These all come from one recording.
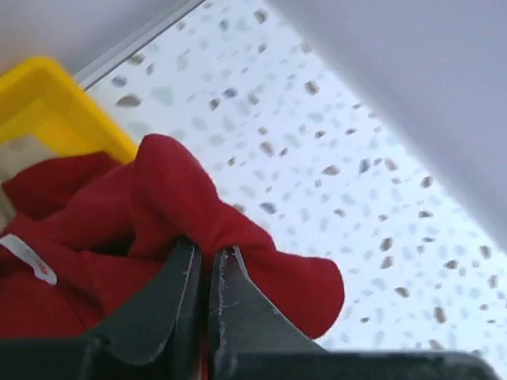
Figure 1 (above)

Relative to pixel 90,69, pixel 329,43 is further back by 13.3 cm.
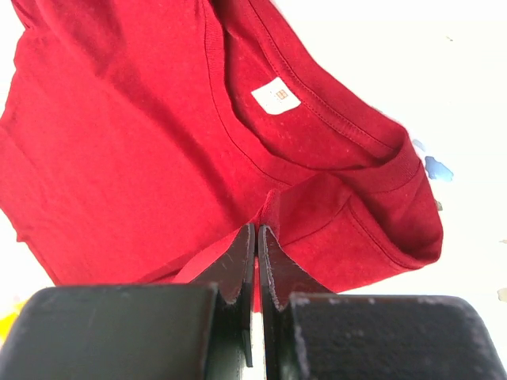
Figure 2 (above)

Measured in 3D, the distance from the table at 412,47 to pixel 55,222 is 52.5 cm.
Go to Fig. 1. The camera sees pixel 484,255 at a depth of 66.5 cm.
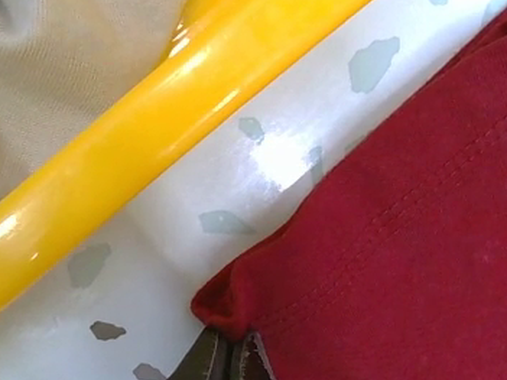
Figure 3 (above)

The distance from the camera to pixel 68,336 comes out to 14.4 cm.
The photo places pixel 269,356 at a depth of 14.7 cm.
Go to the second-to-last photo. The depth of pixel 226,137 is 26.4 cm.
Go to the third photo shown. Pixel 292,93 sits 14.6 cm from the camera.
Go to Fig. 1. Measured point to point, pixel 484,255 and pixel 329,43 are 36.4 cm apart.
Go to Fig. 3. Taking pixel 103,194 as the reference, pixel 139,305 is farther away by 6.4 cm.
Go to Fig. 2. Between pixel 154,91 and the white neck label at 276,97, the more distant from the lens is pixel 154,91.
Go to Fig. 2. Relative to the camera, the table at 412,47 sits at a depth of 18.2 cm.
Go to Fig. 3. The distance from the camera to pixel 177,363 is 14.8 cm.
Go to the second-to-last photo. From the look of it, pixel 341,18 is 19.4 cm from the camera.
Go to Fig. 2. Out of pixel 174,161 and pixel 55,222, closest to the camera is pixel 174,161.
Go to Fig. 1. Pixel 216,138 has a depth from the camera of 54.2 cm.
